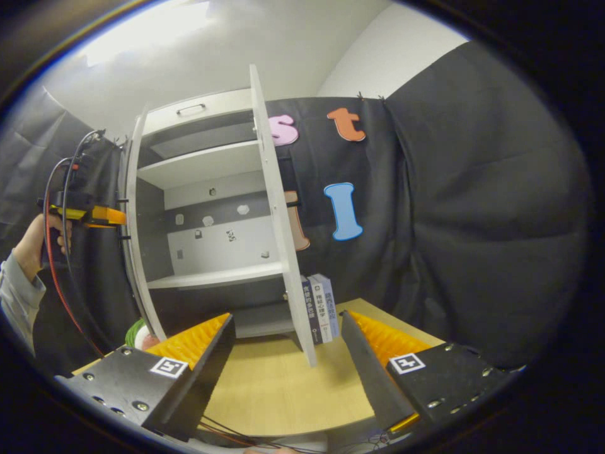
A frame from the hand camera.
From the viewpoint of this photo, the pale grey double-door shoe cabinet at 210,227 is 782 millimeters away.
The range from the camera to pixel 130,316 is 687 millimeters.
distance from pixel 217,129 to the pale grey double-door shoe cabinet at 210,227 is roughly 466 millimeters
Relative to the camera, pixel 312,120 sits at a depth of 989 millimeters.
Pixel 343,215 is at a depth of 968 millimeters.
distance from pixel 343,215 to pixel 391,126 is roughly 712 millimeters
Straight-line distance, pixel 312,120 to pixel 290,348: 1238 millimeters.
